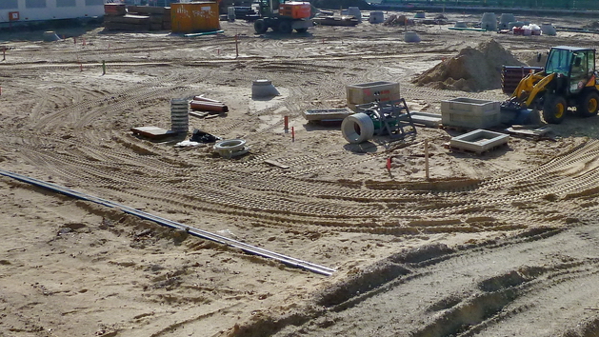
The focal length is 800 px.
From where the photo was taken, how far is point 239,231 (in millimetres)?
12311

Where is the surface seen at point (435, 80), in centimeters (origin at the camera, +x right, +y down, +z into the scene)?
(438, -283, 2556)

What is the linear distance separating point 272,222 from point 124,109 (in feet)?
38.7

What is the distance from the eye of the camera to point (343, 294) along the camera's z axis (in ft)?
29.2

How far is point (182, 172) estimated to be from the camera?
626 inches

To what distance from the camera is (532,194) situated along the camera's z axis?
13.6 metres

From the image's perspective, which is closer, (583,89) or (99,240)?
(99,240)

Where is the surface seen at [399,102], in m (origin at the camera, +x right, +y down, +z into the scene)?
(2.51, -1.66, 20.09)

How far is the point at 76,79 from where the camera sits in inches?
1163

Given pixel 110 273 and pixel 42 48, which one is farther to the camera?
pixel 42 48

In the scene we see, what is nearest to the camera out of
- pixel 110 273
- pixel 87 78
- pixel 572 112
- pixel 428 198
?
pixel 110 273

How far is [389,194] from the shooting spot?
13941mm

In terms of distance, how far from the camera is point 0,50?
39.0 meters

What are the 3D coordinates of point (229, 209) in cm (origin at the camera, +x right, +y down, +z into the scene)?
(-111, 66, 1341)

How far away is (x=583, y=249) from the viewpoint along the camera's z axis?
1064 centimetres

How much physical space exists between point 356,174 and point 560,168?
3.98m

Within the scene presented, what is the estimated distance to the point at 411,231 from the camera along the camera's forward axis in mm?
11989

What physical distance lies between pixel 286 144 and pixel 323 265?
7.75m

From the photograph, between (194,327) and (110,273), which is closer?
(194,327)

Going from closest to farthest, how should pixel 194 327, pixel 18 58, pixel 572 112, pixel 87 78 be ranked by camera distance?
pixel 194 327 < pixel 572 112 < pixel 87 78 < pixel 18 58

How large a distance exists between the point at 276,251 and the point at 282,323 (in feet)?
9.95

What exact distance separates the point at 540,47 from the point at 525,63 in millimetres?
8100

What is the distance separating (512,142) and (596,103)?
11.6 ft
